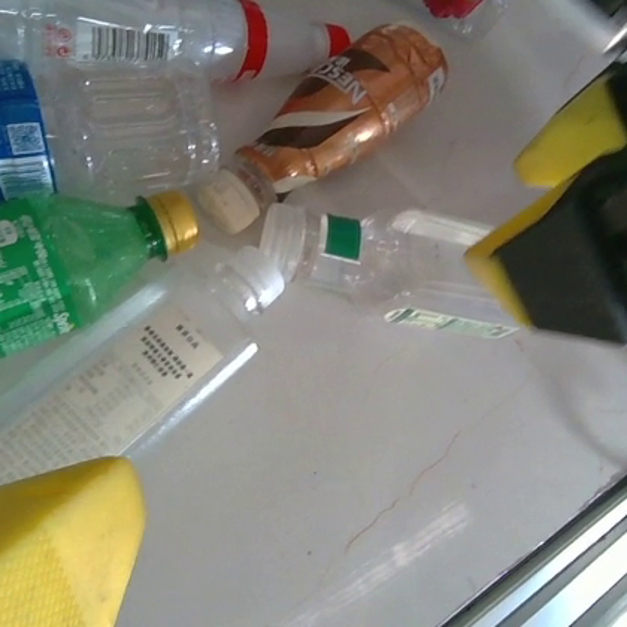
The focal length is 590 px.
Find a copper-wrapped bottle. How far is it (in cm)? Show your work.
Position in the image: (342, 111)
Edge pixels: (292, 93), (350, 163)
Apparent size = √((350 − 292)² + (163 − 93)²) = 91 px
Physical size ≈ 4.9 cm
Depth = focal length × physical size ÷ apparent size = 590 × 4.9 ÷ 91 = 31.8 cm
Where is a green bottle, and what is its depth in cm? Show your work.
Position in the image: (17, 272)
Edge pixels: (28, 197), (65, 331)
Apparent size = √((65 − 28)² + (331 − 197)²) = 139 px
Physical size ≈ 5.5 cm
Depth = focal length × physical size ÷ apparent size = 590 × 5.5 ÷ 139 = 23.3 cm
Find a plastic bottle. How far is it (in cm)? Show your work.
Position in the image: (396, 261)
Edge pixels: (383, 315), (401, 210)
Apparent size = √((401 − 383)² + (315 − 210)²) = 107 px
Physical size ≈ 6.4 cm
Depth = focal length × physical size ÷ apparent size = 590 × 6.4 ÷ 107 = 35.3 cm
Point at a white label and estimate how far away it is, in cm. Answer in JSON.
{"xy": [412, 317], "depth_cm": 33.0}
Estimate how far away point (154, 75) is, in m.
0.28
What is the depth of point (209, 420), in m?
0.29
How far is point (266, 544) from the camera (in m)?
0.29
